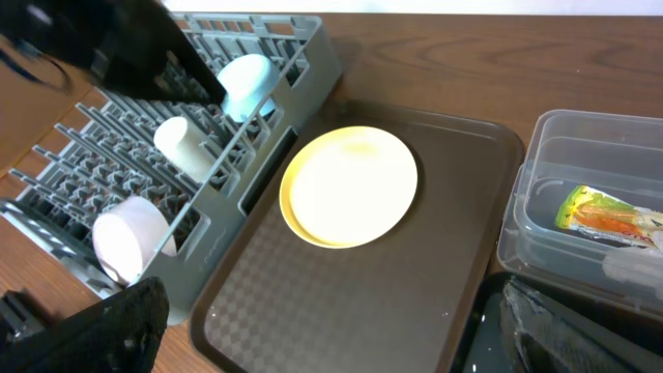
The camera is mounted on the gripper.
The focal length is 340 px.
distance camera to pixel (55, 151) = 74.7 cm
pixel (128, 267) vs pixel (28, 299) farther = Pixel (28, 299)
pixel (160, 225) depth (from camera) = 41.4 cm
pixel (624, 336) z distance from camera = 28.6 cm
pixel (395, 345) distance from lens = 34.1 cm
distance from camera to pixel (167, 41) = 24.7 cm
3D distance between pixel (128, 267) and pixel (28, 299) = 29.9 cm
